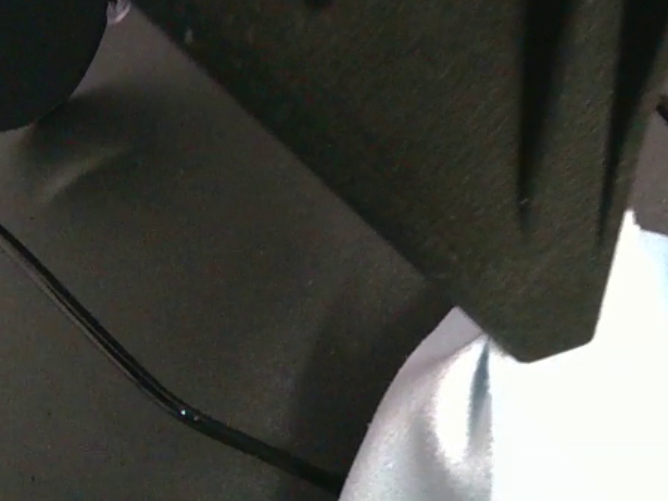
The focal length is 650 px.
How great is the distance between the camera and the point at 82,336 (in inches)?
6.22

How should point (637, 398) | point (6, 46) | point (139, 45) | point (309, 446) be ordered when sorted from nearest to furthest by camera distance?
point (637, 398) < point (309, 446) < point (6, 46) < point (139, 45)

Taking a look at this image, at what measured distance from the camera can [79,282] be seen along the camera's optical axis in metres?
0.164

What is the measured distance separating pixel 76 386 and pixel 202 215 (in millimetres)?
50

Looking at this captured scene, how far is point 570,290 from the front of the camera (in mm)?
78

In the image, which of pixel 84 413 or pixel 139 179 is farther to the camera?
pixel 139 179

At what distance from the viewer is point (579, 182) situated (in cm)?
7.0

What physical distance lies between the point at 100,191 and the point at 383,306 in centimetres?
8.1

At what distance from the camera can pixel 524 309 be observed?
0.252ft

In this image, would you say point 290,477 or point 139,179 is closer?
point 290,477

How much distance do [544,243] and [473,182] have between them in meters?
0.014

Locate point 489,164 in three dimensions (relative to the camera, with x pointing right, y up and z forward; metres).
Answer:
(0.016, 0.008, 0.064)

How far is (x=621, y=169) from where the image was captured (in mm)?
70

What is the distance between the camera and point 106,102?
0.182 metres

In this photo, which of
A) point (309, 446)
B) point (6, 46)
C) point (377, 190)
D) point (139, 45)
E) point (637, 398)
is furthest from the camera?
point (139, 45)

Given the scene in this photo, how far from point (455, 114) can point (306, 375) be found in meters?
0.096

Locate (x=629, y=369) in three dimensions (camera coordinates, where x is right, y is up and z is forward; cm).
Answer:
(5.6, -2.2, 11.9)

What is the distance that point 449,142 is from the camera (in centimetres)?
6.1

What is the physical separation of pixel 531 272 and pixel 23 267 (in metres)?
0.138

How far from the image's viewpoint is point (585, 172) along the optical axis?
0.069 m

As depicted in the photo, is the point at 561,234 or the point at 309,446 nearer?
the point at 561,234

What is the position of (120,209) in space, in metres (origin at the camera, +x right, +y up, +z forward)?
(-0.055, 0.010, 0.169)
